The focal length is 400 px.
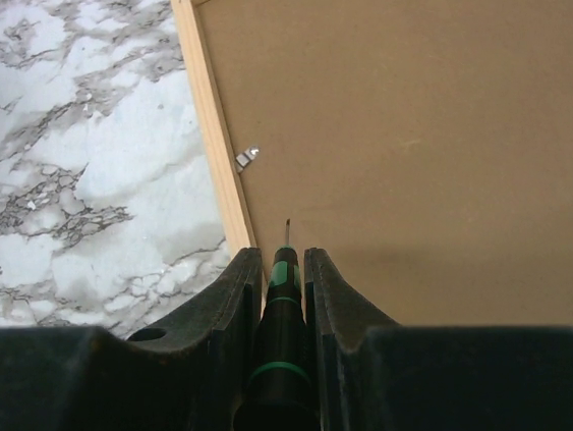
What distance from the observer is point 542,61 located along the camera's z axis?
21.2 centimetres

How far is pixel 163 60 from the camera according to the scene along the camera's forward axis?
0.957 ft

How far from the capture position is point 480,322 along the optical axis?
210 millimetres

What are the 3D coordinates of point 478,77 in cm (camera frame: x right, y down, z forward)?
(11.0, -7.8, 22.0)

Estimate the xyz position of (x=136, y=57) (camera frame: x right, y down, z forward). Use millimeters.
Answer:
(-112, -118, 299)

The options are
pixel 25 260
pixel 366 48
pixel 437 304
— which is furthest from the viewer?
pixel 25 260

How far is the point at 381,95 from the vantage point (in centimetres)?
23.5

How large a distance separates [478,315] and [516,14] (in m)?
0.170

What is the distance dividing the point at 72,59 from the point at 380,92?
0.243 metres

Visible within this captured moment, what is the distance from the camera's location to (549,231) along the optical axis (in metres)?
0.204

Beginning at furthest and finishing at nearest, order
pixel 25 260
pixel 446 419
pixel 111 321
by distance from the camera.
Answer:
pixel 25 260 → pixel 111 321 → pixel 446 419

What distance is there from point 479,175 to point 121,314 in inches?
9.82

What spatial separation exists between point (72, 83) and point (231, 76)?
140 millimetres

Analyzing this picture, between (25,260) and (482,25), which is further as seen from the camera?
(25,260)

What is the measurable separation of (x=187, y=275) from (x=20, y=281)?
14.2 cm

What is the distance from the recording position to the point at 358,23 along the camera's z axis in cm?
24.2

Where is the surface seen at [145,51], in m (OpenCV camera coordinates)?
(-0.105, -0.122, 0.297)

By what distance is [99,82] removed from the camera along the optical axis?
0.306 m

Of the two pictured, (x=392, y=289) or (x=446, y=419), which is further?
(x=392, y=289)

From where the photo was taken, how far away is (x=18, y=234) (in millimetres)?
315

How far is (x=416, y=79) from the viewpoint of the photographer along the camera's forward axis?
0.230 m

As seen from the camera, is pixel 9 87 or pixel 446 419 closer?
pixel 446 419

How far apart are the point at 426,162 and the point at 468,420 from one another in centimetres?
21.1
